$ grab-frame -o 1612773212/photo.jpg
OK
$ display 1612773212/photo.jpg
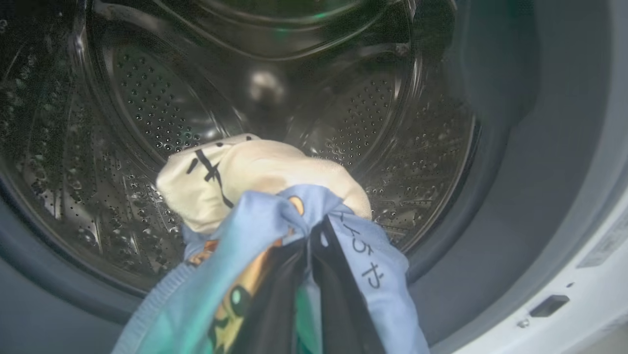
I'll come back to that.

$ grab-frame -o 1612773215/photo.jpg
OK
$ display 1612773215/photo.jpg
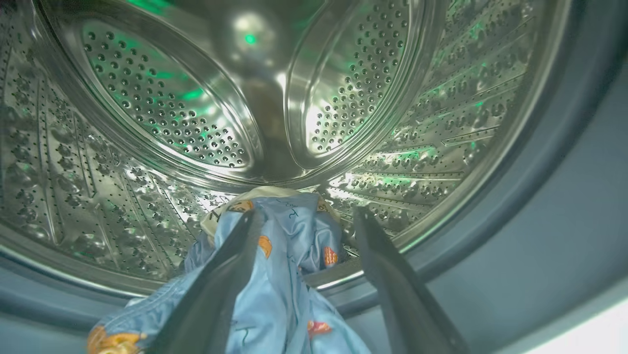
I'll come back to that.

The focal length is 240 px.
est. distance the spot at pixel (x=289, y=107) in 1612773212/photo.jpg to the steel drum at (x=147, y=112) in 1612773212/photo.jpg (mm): 222
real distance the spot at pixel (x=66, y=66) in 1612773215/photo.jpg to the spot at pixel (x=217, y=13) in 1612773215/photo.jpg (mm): 197
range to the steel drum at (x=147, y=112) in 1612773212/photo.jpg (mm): 370
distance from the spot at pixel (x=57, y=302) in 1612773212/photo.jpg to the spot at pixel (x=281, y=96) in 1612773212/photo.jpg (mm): 358
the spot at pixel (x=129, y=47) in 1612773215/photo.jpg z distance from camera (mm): 308
